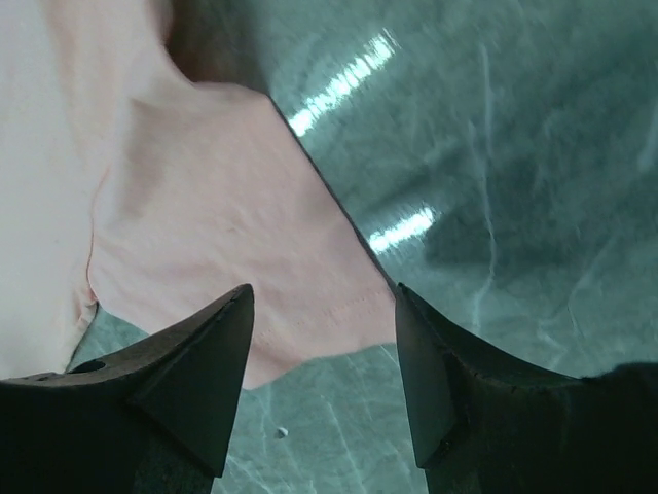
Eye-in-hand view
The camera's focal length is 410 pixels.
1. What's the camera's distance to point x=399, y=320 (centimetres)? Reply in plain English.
The z-distance from the camera to point x=399, y=320 is 13.9 centimetres.
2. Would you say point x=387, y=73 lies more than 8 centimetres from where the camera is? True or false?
true
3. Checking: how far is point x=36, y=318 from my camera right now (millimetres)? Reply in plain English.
The distance between the lens and point x=36, y=318 is 345 millimetres.
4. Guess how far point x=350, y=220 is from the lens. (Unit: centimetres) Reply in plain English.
Along the camera's viewing axis, point x=350, y=220 is 16.5 centimetres out.
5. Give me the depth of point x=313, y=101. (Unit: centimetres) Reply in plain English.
Seen from the camera, point x=313, y=101 lies at a depth of 14.7 centimetres.
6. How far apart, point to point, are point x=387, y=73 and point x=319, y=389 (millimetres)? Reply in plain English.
The direct distance between point x=387, y=73 and point x=319, y=389 works out to 170 millimetres.
